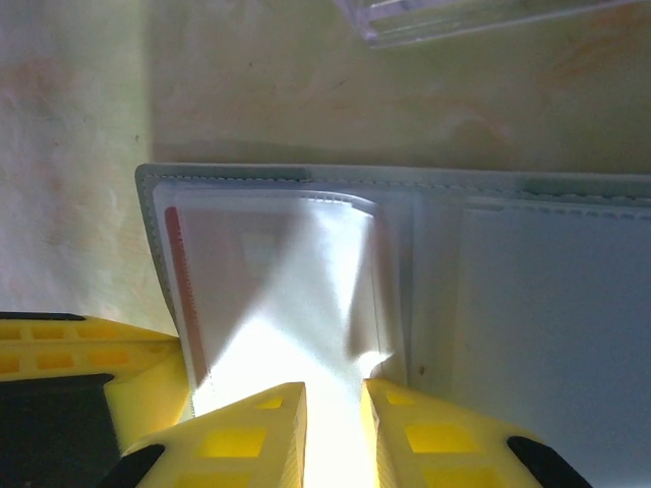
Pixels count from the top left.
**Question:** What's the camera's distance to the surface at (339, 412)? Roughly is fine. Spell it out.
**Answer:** ten centimetres

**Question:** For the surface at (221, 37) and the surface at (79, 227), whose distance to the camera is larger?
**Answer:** the surface at (79, 227)

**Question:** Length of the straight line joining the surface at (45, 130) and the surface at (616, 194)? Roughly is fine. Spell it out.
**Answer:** eighteen centimetres

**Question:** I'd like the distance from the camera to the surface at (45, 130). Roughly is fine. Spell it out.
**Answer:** fifteen centimetres

